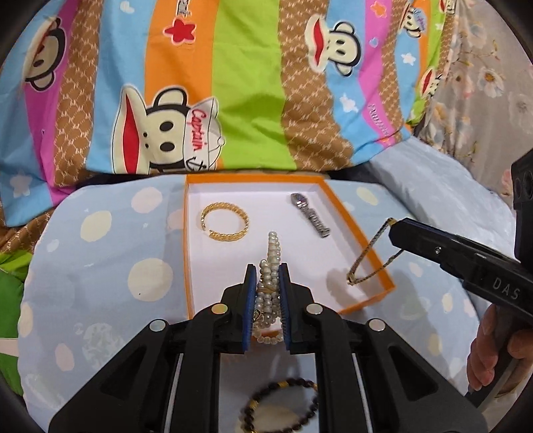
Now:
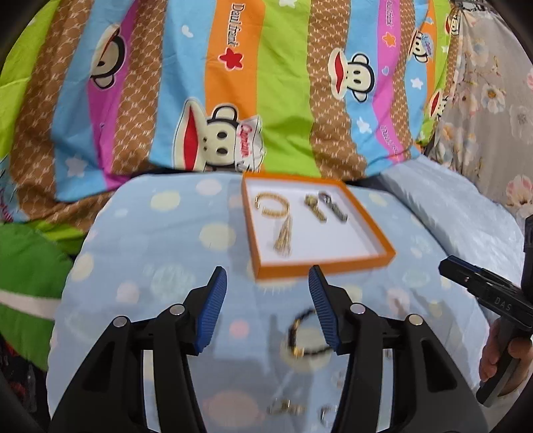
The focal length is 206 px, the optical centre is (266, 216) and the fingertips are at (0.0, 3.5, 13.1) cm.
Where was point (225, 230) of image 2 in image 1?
[159, 267]
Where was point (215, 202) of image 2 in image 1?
[151, 222]
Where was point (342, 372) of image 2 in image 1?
out of view
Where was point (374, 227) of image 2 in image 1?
[362, 241]
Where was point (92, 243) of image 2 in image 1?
[29, 290]
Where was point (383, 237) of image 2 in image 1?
[374, 256]
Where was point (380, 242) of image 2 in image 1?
[371, 265]
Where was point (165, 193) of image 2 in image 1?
[96, 214]
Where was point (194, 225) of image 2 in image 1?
[123, 262]
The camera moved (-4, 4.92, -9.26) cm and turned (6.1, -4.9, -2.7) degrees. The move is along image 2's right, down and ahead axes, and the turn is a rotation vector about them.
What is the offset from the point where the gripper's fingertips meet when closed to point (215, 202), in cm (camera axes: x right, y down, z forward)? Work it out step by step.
In image 1: (151, 222)
Lens distortion: too large to triangulate
Depth ≈ 32.5 cm
Right of the camera ≈ -8.2 cm
Down from the camera ≈ -2.3 cm
Offset = (right, down, depth) - fingertips = (-8.2, -2.3, 32.5) - (0.0, 3.5, 13.1) = (-8.2, -5.8, 19.4) cm
If I closed now, would that point be between the fingertips? no
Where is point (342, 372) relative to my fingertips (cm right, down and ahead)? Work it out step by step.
In image 1: out of view, so can't triangulate
Depth ≈ 15.2 cm
Right of the camera ≈ 7.7 cm
Down from the camera ≈ 15.7 cm
Offset = (right, down, depth) - fingertips = (7.7, 15.7, 15.2) - (0.0, 3.5, 13.1) = (7.7, 12.2, 2.1) cm
If I closed now, would that point be between the fingertips? no
